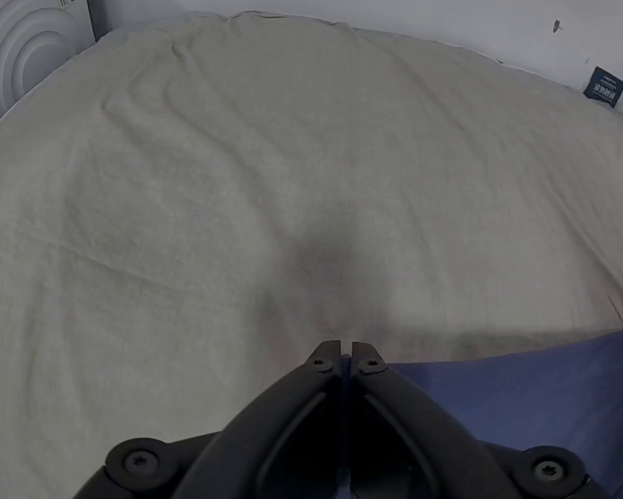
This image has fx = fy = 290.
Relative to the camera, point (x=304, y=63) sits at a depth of 17 inches.
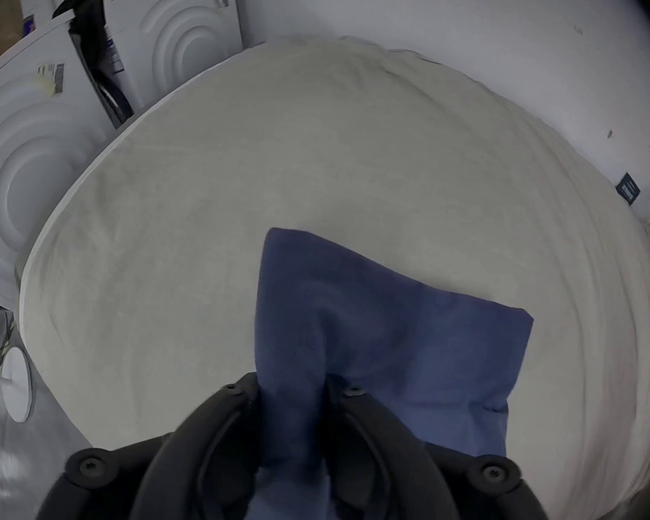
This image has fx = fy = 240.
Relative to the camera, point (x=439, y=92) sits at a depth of 17 inches.
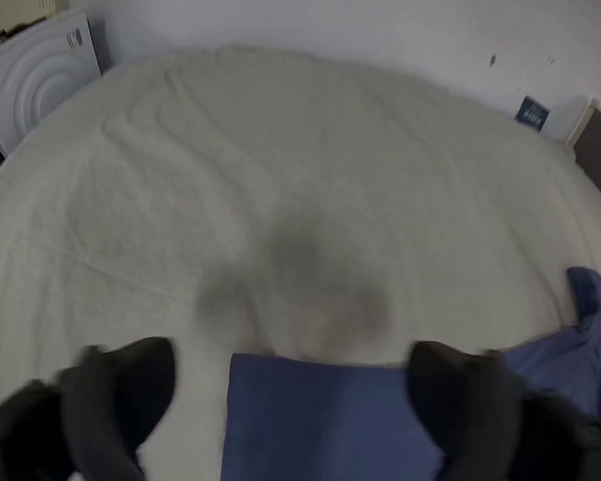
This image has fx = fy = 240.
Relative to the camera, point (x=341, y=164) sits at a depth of 11 inches.
